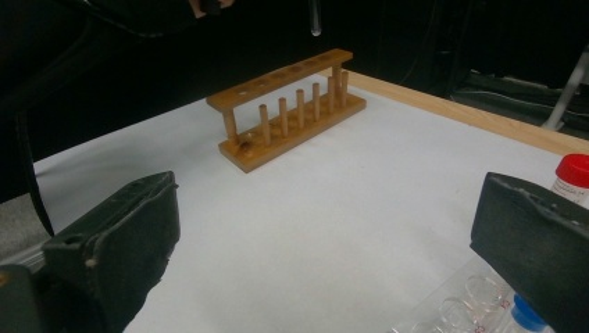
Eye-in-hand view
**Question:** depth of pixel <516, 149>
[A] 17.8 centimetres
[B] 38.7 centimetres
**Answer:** [B]

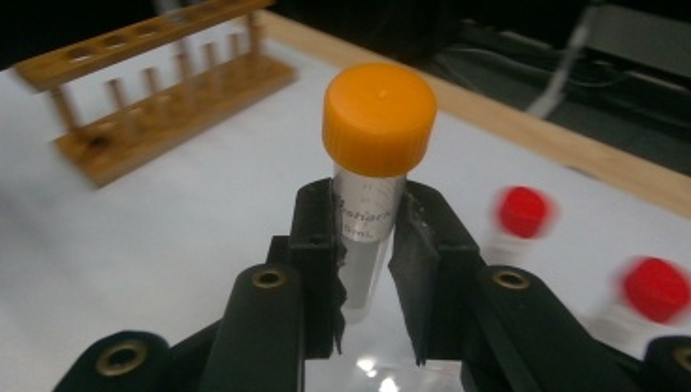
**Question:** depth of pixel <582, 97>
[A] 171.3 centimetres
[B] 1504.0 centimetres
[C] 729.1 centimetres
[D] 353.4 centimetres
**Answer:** [A]

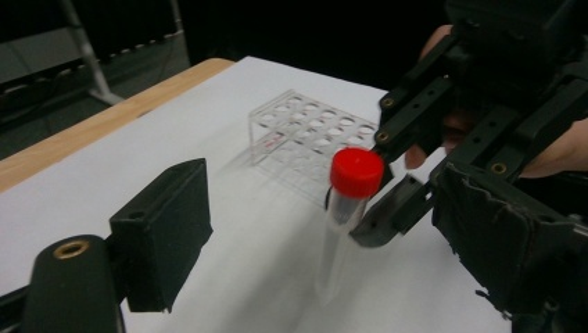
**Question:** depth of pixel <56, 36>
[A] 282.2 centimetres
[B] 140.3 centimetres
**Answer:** [B]

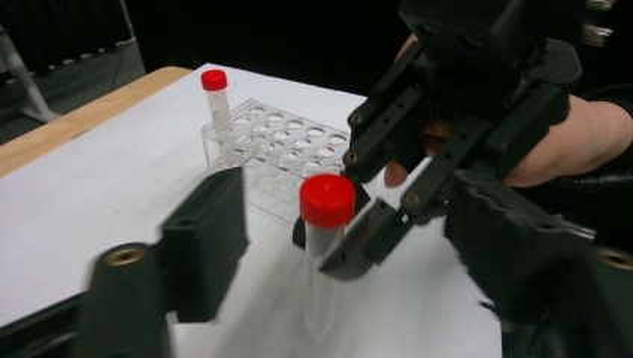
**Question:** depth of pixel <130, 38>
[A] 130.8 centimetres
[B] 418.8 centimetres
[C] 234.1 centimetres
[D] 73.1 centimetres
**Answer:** [C]

